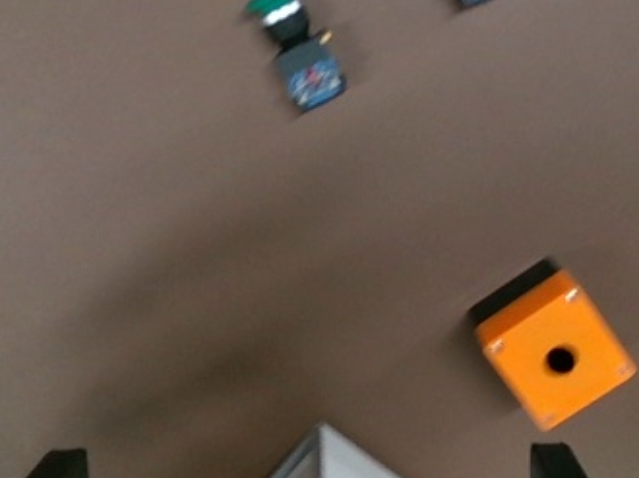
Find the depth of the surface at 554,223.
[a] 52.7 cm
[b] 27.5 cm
a

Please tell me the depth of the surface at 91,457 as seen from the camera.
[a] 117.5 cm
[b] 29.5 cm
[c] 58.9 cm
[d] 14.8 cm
c

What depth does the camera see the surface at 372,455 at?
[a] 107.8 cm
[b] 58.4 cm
b

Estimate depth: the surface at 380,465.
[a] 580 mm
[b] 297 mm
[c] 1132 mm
a

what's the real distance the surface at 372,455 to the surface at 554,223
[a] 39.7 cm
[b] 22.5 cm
b

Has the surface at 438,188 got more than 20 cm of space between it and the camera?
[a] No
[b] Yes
b

